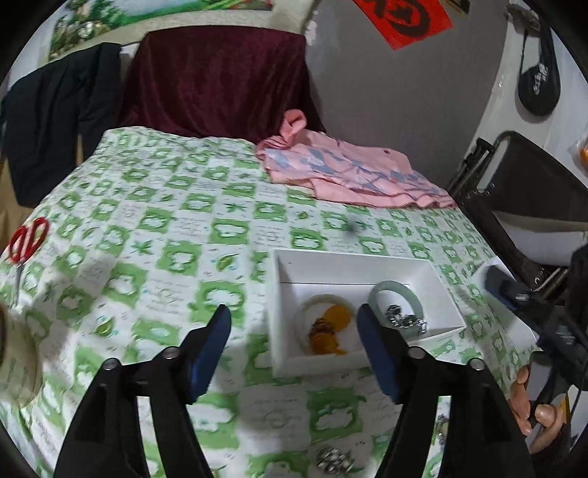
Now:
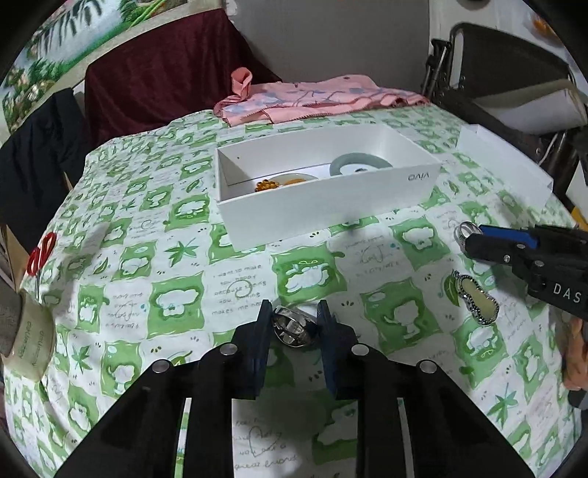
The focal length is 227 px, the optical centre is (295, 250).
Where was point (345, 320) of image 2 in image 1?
[357, 458]
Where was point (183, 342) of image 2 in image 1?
[217, 456]
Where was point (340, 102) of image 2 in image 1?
[383, 193]
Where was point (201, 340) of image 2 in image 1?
[236, 458]
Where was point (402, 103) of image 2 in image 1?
[434, 206]
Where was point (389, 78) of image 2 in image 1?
[424, 163]
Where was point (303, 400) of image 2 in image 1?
out of view
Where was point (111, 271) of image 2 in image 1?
[121, 343]
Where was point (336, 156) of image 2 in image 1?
[376, 281]
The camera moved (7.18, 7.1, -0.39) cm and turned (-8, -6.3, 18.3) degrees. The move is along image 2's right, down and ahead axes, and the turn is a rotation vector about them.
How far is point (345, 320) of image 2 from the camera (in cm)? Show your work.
Match in image 1: (357, 458)
Lens distortion: too large to triangulate
Estimated depth ≈ 12.5 cm
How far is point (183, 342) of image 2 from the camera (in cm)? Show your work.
Match in image 1: (217, 456)
Lens distortion: too large to triangulate
Estimated depth ≈ 11.8 cm
